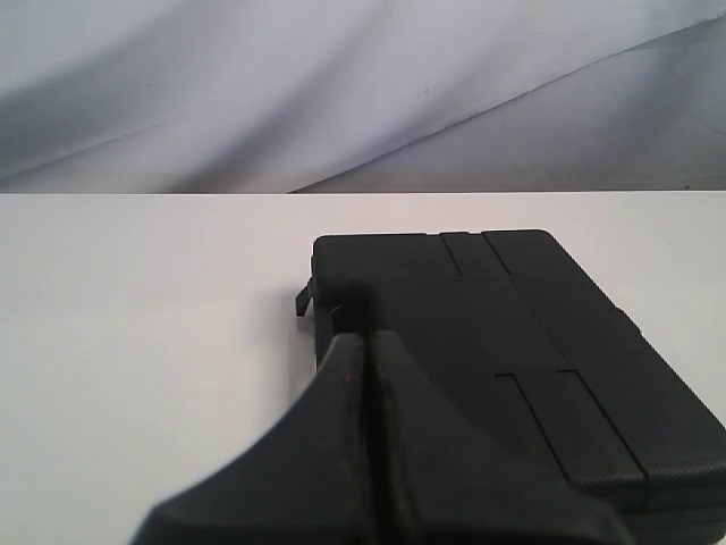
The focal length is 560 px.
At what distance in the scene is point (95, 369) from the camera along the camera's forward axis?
41.2 cm

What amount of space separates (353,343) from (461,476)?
47mm

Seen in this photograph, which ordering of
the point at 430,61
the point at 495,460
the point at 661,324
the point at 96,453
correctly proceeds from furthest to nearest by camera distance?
1. the point at 430,61
2. the point at 661,324
3. the point at 96,453
4. the point at 495,460

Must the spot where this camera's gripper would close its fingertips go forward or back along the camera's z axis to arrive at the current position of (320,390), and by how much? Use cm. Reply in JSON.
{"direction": "back", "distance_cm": 3.0}

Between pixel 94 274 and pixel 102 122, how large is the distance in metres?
0.457

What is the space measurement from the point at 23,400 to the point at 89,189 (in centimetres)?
63.8

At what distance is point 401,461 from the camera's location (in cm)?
7.0

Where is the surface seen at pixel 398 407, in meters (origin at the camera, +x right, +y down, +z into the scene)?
(0.006, 0.024, 0.085)

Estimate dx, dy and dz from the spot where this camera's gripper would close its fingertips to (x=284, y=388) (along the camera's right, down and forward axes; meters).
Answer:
(-0.056, 0.068, 0.277)

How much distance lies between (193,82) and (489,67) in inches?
18.46

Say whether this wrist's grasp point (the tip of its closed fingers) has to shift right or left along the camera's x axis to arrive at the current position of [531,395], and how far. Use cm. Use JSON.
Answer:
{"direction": "right", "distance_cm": 9.3}

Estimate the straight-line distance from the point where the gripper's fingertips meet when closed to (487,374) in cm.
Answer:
22.3

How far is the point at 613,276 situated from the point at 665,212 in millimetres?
183

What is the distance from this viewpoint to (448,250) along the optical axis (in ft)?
1.514

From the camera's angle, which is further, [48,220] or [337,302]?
[48,220]

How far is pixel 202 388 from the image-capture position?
0.395 metres

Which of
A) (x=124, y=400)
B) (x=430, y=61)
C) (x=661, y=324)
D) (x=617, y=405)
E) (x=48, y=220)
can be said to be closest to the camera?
(x=617, y=405)

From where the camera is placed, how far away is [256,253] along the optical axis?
56.5cm

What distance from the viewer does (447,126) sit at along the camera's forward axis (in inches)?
37.19

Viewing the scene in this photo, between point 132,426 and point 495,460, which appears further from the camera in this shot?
point 132,426

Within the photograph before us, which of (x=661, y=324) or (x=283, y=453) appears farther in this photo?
(x=661, y=324)

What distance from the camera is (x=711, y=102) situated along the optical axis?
37.95 inches

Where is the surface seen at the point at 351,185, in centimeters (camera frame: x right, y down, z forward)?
(-1.7, -10.9, 98.5)

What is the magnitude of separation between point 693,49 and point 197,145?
0.826 meters

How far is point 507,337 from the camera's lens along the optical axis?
359mm

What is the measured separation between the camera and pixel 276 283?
517mm

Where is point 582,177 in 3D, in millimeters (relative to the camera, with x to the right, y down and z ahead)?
(401, -126, 1017)
